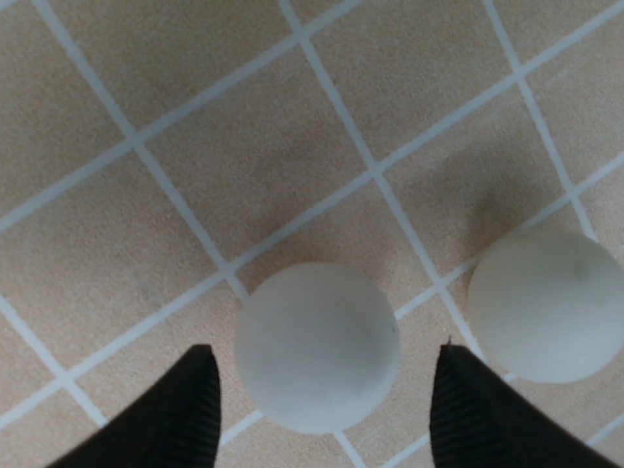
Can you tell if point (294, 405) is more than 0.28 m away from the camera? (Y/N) N.
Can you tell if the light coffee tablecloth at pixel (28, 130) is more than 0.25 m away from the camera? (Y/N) N.
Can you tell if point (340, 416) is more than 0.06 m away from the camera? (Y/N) Y.
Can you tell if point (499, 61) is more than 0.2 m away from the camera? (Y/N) N.
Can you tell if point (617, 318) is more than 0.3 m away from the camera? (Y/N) N.
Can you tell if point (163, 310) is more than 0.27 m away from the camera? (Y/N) N.
